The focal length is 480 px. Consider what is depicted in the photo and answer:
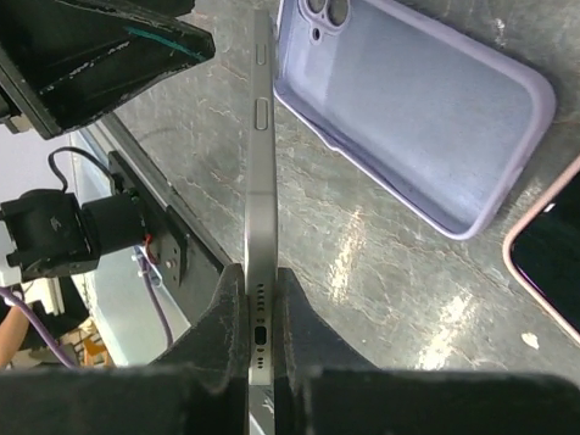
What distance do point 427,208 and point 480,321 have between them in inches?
2.26

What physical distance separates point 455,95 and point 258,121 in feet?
0.331

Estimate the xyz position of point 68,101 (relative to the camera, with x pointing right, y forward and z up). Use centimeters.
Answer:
(-10.0, 21.0, 5.2)

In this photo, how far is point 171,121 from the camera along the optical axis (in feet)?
1.433

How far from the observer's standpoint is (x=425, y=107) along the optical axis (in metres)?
0.209

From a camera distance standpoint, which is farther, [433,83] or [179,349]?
[433,83]

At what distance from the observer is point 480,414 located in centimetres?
3.3

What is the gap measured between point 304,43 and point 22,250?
34.4cm

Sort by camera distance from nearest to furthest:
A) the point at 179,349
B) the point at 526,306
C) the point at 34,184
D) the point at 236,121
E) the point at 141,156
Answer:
the point at 179,349 < the point at 526,306 < the point at 236,121 < the point at 141,156 < the point at 34,184

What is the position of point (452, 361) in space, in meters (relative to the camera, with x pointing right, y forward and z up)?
(0.082, 0.243, -0.072)

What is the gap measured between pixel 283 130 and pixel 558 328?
0.184 metres

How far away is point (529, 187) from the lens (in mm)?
187

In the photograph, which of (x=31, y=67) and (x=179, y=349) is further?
(x=31, y=67)

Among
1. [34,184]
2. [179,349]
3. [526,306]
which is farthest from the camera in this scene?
[34,184]

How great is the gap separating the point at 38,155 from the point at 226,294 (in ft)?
2.530

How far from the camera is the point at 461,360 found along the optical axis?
239mm

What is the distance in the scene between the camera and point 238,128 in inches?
13.61

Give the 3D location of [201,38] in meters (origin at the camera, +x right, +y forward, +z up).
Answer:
(-0.041, 0.218, 0.083)

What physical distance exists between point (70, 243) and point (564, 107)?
0.441 metres

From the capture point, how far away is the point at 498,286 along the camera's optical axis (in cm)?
21.0

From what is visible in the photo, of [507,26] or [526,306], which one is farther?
[526,306]

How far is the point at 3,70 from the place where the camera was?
182 mm

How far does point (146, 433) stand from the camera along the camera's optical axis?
32 millimetres
